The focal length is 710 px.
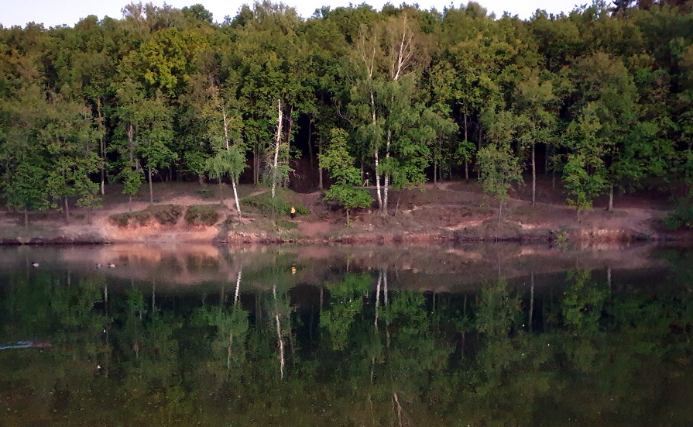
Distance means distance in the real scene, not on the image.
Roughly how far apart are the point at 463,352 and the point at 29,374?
10.6 metres

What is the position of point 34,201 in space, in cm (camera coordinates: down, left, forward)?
(-83, 2086, 4617)

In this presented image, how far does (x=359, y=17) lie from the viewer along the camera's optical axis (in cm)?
6087

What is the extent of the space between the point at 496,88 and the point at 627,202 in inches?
469

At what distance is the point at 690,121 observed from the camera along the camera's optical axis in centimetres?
4852

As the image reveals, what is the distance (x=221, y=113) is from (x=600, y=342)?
3463cm

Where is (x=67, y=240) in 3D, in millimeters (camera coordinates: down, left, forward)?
(1782, 18349, 45586)

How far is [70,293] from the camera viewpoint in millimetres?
26730

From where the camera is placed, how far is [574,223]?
153 feet

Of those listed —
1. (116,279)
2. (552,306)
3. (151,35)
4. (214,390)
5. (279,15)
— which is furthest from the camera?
(279,15)

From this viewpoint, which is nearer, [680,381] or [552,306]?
[680,381]

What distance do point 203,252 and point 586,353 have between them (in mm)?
27620

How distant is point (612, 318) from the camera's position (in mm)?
22612

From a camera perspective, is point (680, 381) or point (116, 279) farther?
point (116, 279)

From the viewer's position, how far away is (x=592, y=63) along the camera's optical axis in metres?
49.2

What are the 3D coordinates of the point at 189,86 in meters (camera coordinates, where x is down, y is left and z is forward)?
(-9.39, 11.62, 51.84)

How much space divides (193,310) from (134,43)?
129ft

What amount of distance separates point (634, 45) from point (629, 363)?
141 ft

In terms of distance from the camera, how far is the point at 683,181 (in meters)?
48.5

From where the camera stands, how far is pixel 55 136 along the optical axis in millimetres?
46942

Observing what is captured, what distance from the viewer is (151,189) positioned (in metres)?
48.3

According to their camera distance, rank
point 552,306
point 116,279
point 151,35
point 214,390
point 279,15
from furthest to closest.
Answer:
point 279,15, point 151,35, point 116,279, point 552,306, point 214,390
